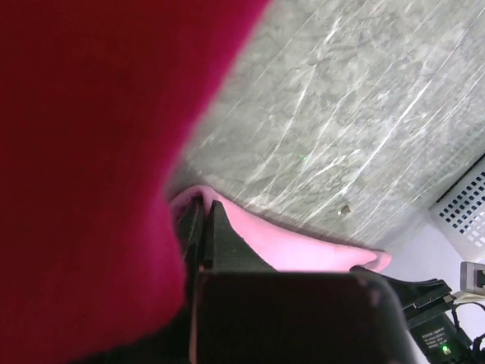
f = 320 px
<question>Which way is the pink cloth at column 287, row 250, left or right of the gripper jaws? Return JSON.</question>
<answer>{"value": "right"}</answer>
<question>how far away is the pink cloth at column 287, row 250 from the camera in this shot
(Unit: centimeters) Return JSON.</question>
<answer>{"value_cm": 25.9}</answer>
